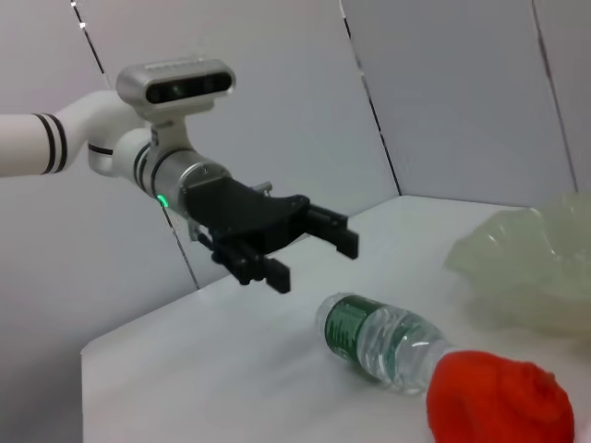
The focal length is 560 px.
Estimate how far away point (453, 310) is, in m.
0.558
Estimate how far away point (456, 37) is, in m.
0.728
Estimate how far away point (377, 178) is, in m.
1.025
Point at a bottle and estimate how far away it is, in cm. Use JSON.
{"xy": [382, 341], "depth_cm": 44.5}
